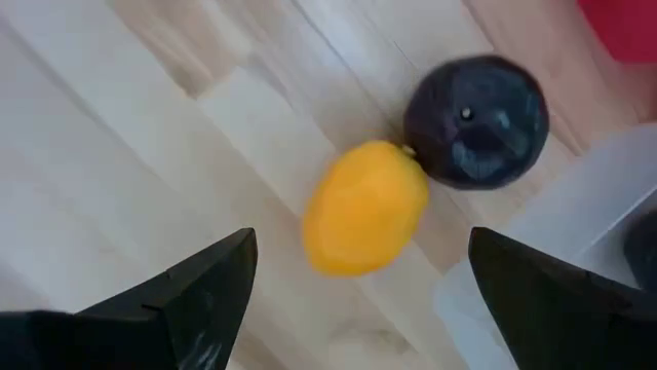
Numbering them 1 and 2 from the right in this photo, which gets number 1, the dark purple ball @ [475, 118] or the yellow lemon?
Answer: the dark purple ball
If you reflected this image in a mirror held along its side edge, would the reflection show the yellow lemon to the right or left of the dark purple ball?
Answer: right
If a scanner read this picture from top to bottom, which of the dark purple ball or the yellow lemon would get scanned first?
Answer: the dark purple ball
